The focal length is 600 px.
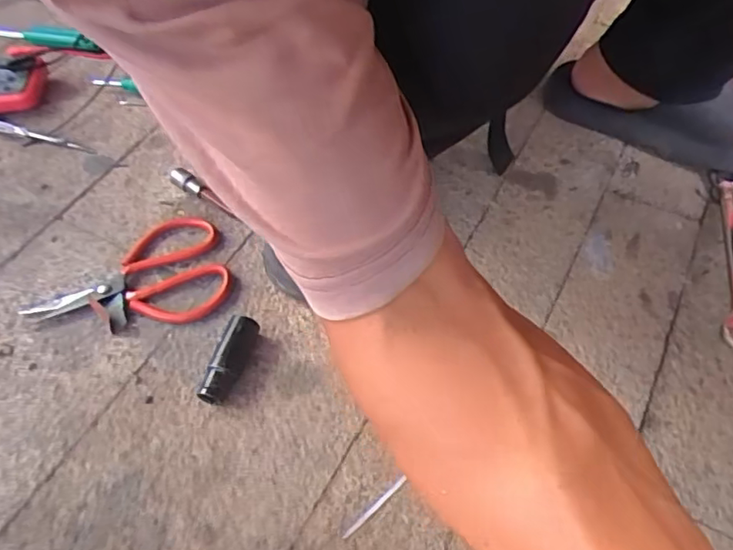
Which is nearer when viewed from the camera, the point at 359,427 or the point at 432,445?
the point at 432,445

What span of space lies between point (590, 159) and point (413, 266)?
0.485 metres

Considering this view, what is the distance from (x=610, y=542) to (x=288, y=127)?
18.4 centimetres

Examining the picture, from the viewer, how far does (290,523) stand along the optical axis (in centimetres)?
44.7

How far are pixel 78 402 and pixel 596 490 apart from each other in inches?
17.47

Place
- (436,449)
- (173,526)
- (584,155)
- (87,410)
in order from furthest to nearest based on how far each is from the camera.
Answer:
(584,155)
(87,410)
(173,526)
(436,449)

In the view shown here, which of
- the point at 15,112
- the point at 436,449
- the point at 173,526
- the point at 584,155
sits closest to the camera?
the point at 436,449

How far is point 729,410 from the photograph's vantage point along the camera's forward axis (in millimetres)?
482

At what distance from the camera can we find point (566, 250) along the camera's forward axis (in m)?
0.583

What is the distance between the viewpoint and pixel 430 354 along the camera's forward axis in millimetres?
237

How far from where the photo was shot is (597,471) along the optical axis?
217 mm

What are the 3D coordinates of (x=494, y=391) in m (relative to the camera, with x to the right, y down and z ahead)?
(0.050, 0.045, 0.230)

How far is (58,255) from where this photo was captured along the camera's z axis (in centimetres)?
61.1

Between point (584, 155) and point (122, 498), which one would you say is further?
point (584, 155)

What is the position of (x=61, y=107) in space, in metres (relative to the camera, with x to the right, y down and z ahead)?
(-0.376, -0.207, 0.747)

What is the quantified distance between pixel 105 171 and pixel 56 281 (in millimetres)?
149

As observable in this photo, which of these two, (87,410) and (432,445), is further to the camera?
(87,410)

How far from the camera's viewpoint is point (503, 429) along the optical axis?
224 mm

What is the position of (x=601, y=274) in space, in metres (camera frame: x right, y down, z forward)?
(0.224, 0.000, 0.564)

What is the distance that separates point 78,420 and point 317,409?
0.198 meters

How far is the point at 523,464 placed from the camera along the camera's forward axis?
0.218 m

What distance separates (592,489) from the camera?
213 millimetres

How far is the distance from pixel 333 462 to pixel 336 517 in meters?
0.041
